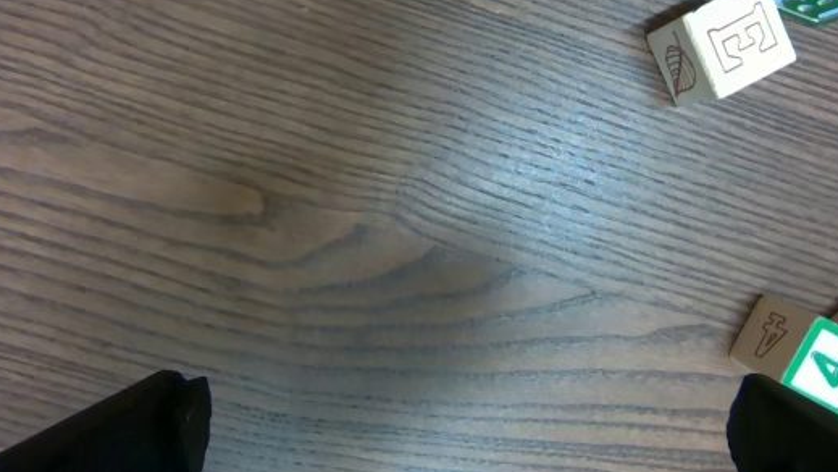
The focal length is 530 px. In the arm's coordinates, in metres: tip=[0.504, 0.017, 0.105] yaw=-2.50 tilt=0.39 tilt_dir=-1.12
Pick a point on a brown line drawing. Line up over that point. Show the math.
Brown line drawing: pixel (775, 330)
Spot straight below the gripper: (425, 285)
Offset right in the image ≈ 0.132 m
Offset up in the image ≈ -0.015 m
Image right, in the arm's axes = (cos(yaw), sin(yaw)) = (cos(-2.50), sin(-2.50)) = (-0.801, -0.598)
Image up, in the arm's axes = (-sin(yaw), cos(yaw)) = (0.598, -0.801)
Move = offset right × image right + offset up × image up = 0.132 × (-0.801, -0.598) + (-0.015) × (0.598, -0.801) = (-0.115, -0.067) m
Goal = tip + move = (0.504, 0.017) + (-0.115, -0.067) = (0.389, -0.050) m
Length of the move = √((-0.115)² + (-0.067)²) = 0.133 m
Lined up to begin with (within 0.02 m)? 0.133 ≥ 0.02, so no
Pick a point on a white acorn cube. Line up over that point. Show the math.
White acorn cube: pixel (722, 47)
Spot straight below the gripper: (425, 285)
Offset right in the image ≈ 0.096 m
Offset up in the image ≈ 0.085 m
Image right, in the arm's axes = (cos(yaw), sin(yaw)) = (cos(-2.50), sin(-2.50)) = (-0.801, -0.598)
Image up, in the arm's axes = (-sin(yaw), cos(yaw)) = (0.598, -0.801)
Move = offset right × image right + offset up × image up = 0.096 × (-0.801, -0.598) + 0.085 × (0.598, -0.801) = (-0.026, -0.125) m
Goal = tip + move = (0.504, 0.017) + (-0.026, -0.125) = (0.478, -0.108) m
Length of the move = √((-0.026)² + (-0.125)²) = 0.128 m
Lined up to begin with (within 0.02 m)? 0.128 ≥ 0.02, so no
